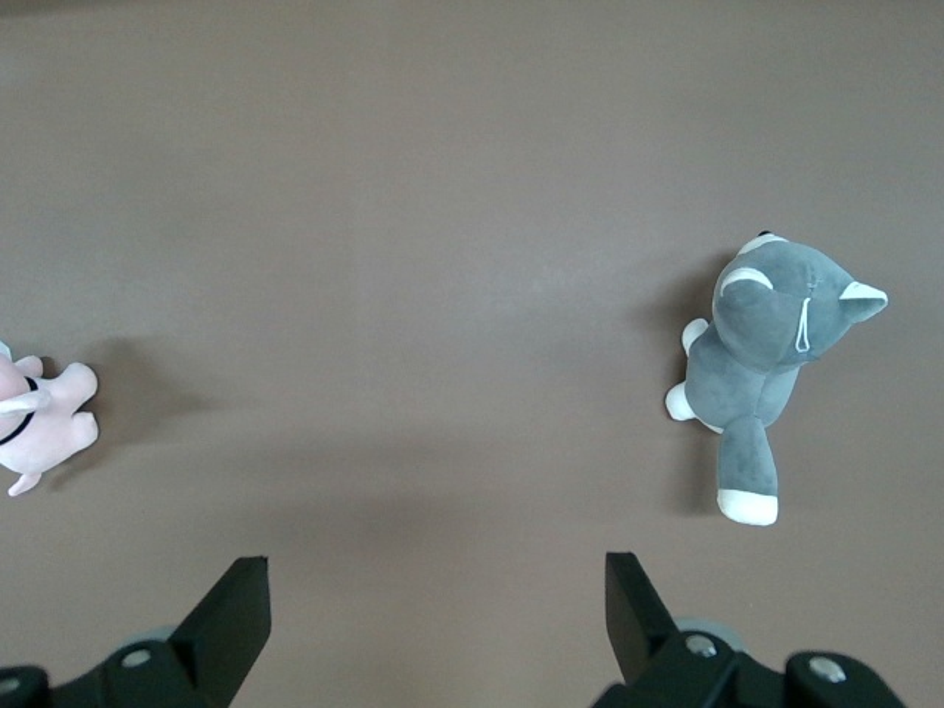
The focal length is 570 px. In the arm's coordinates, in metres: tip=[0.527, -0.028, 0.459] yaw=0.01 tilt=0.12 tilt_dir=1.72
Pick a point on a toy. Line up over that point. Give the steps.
Toy: pixel (785, 303)
Going straight down, the gripper lands at: (469, 410)
Error right in the picture: about 0.269 m
Error up in the picture: about 0.099 m
Picture right, in the arm's axes = (cos(yaw), sin(yaw)) = (cos(0.01), sin(0.01)) = (1.000, 0.010)
Picture up, in the arm's axes = (-sin(yaw), cos(yaw)) = (-0.010, 1.000)
Move = error right * picture right + error up * picture up = 0.269 * (1.000, 0.010) + 0.099 * (-0.010, 1.000) = (0.268, 0.102) m
Target = tip + move = (0.527, -0.028) + (0.268, 0.102) = (0.795, 0.074) m
Distance to move = sqrt(0.268^2 + 0.102^2) = 0.287 m
Lined up to begin with (within 0.02 m)? 0.287 >= 0.02, so no
